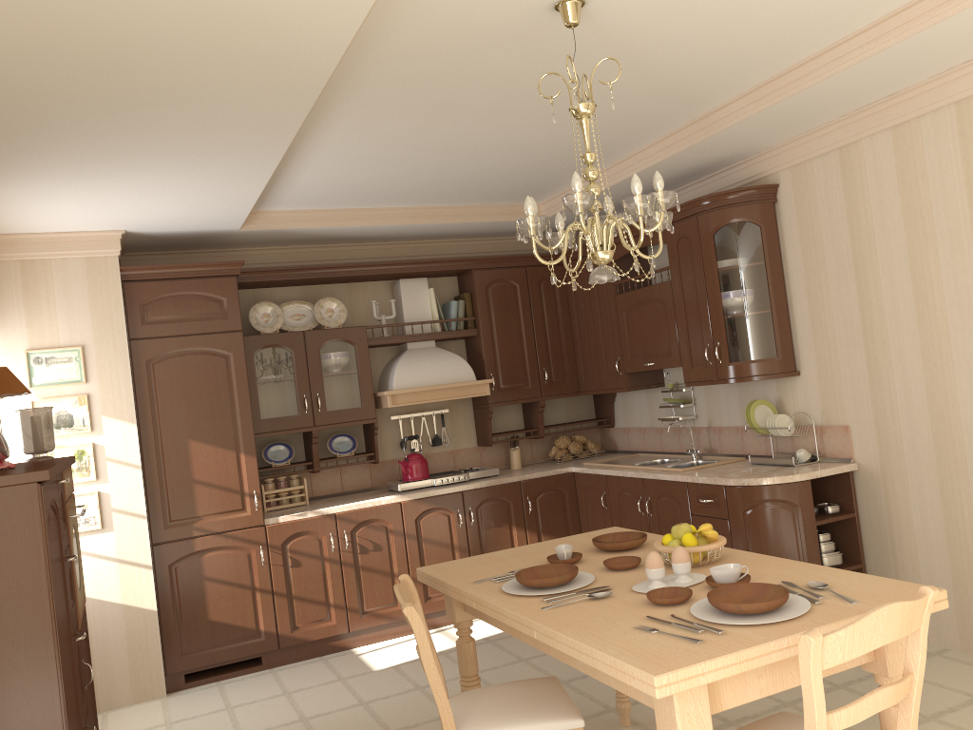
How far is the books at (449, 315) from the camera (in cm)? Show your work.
Edges: (450, 300), (449, 330)
Real size ≈ 20.4 cm
Apparent size = √((450 − 449)² + (330 − 300)²) = 30 px
Focal length ≈ 840 px
Distance from the camera = focal length × real size ÷ apparent size = 840 × 20.4 ÷ 30 = 571.2 cm
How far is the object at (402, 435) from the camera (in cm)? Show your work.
Edges: (401, 417), (402, 449)
Real size ≈ 21.9 cm
Apparent size = √((402 − 401)² + (449 − 417)²) = 32 px
Distance from the camera = focal length × real size ÷ apparent size = 840 × 21.9 ÷ 32 = 574.9 cm
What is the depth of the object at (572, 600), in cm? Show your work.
Edges: (542, 608), (611, 593)
Real size ≈ 20.4 cm
Apparent size = √((611 − 542)² + (608 − 593)²) = 71 px
Distance from the camera = focal length × real size ÷ apparent size = 840 × 20.4 ÷ 71 = 241.4 cm
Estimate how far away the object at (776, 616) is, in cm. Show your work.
Edges: (691, 613), (811, 605)
Real size ≈ 31.0 cm
Apparent size = √((811 − 691)² + (613 − 605)²) = 120 px
Distance from the camera = focal length × real size ÷ apparent size = 840 × 31.0 ÷ 120 = 217.0 cm
